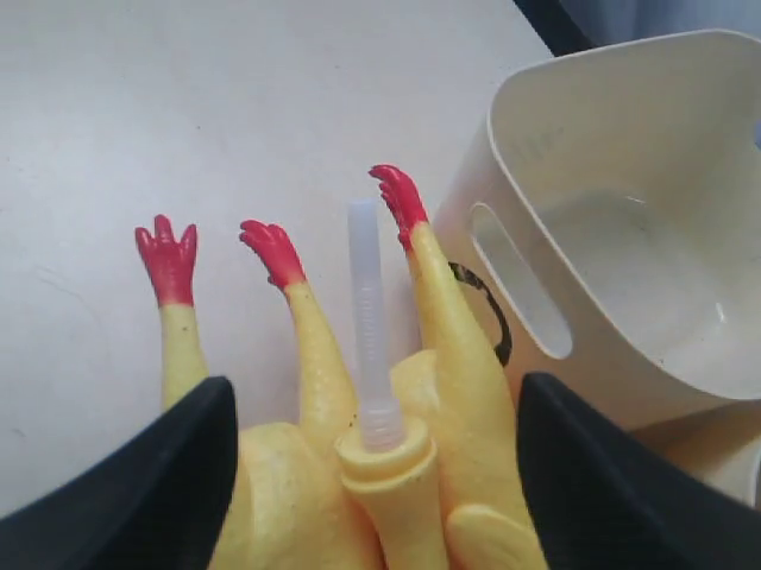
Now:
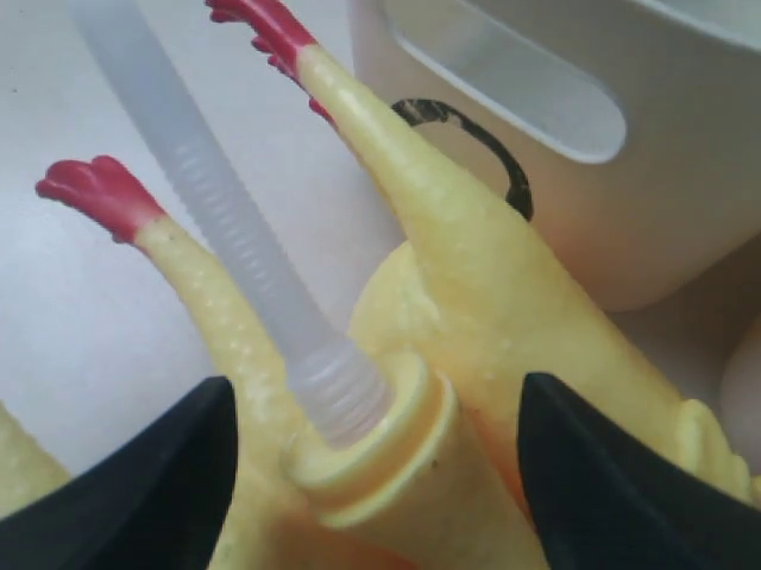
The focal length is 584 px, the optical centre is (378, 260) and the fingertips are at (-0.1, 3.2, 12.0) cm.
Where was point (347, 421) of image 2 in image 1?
[380, 440]
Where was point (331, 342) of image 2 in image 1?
[388, 398]
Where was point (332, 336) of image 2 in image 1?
[389, 395]
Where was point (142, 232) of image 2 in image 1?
[291, 286]
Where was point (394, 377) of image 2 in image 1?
[409, 427]
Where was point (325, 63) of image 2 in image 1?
[429, 236]
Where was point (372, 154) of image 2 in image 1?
[436, 299]
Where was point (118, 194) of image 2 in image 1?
[283, 256]
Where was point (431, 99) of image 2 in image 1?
[475, 274]
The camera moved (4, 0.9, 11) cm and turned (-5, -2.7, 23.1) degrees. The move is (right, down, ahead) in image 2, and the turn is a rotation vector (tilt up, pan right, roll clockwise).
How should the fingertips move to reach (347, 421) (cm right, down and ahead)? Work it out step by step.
In image 1: (380, 440)
Lens distortion: small
Corrected for the turn = (380, 440) rotated by (5, 2.7, -23.1) degrees = (466, 367)
Shift in x = 466 - 347 = 119 px
Pixels from centre = 466 - 378 = 88 px
Depth = (focal length * move right - pixels from centre * move ahead) / shift = (584 * 4 - 88 * 11) / 119 = (2336 - 968) / 119 = 1368 / 119 = 11.5 cm
Right of the camera = (x - centre x) * depth / focal length = (347 - 378) * 11.5 / 584 = -0.6 cm
Down from the camera = (y - centre y) * depth / focal length = (421 - 260) * 11.5 / 584 = 3.2 cm
From the fingertips = (right, down, depth) - fingertips = (-0.6, 3.2, 11.5) - (-0.1, 3.2, 12.0) = (-0.5, 0.0, -0.5) cm
Between the fingers? yes
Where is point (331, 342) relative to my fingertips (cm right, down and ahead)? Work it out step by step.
In image 1: (388, 398)
Lens distortion: small
Corrected for the turn = (388, 398) rotated by (5, 2.7, -23.1) degrees = (457, 327)
Shift in x = 457 - 331 = 126 px
Pixels from centre = 457 - 378 = 79 px
Depth = (focal length * move right - pixels from centre * move ahead) / shift = (584 * 4 - 79 * 11) / 126 = (2336 - 869) / 126 = 1467 / 126 = 11.6 cm
Right of the camera = (x - centre x) * depth / focal length = (331 - 378) * 11.6 / 584 = -0.9 cm
Down from the camera = (y - centre y) * depth / focal length = (342 - 260) * 11.6 / 584 = 1.6 cm
From the fingertips = (right, down, depth) - fingertips = (-0.9, 1.6, 11.6) - (-0.1, 3.2, 12.0) = (-0.8, -1.6, -0.4) cm
Between the fingers? maybe
